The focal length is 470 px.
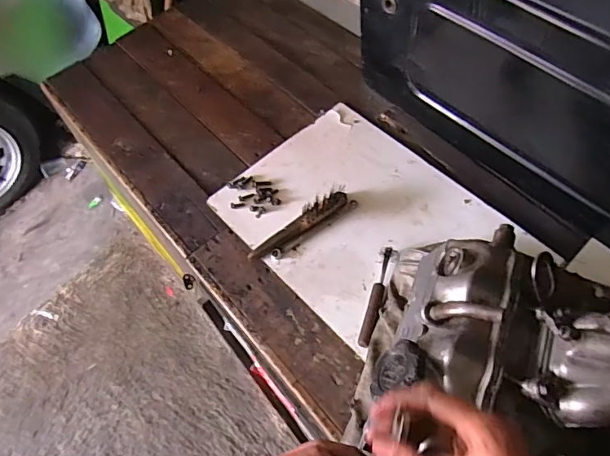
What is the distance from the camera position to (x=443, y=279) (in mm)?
472

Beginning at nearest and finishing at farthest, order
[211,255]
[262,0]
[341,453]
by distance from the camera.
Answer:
[341,453] → [211,255] → [262,0]

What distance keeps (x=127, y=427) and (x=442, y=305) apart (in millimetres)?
1158

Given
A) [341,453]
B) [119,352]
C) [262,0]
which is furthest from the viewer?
[119,352]

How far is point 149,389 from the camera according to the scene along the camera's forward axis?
134.4 centimetres

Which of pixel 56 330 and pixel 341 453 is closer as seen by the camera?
pixel 341 453

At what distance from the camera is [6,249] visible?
1.725 m

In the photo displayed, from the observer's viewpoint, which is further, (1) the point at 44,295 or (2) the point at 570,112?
(1) the point at 44,295

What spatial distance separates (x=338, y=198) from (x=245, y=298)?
239 mm

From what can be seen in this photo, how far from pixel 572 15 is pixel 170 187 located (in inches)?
27.50

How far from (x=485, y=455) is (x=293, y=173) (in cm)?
67.0

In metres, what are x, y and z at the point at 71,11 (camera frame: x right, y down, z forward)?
(-0.810, -0.751, 1.626)

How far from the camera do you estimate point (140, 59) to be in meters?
1.088

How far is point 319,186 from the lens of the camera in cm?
88.6

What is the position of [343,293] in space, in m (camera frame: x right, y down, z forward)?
(0.063, 0.107, 0.774)

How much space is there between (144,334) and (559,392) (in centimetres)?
125.6

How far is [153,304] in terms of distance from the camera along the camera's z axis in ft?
4.805

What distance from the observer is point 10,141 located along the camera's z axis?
1.658 meters

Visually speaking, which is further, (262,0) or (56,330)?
(56,330)

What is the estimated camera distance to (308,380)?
2.355 feet

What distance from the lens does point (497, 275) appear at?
45.3cm

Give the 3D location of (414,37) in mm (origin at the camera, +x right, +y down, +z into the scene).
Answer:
(186, -323, 801)

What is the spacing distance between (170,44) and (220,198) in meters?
0.465
